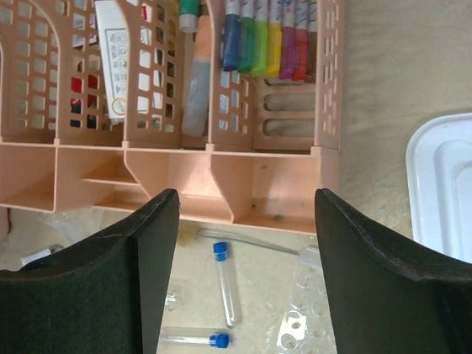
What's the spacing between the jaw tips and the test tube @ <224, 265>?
approximately 0.236 m
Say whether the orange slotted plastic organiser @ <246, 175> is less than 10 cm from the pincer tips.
no
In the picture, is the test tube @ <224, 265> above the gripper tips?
no
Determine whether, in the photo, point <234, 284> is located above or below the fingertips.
below
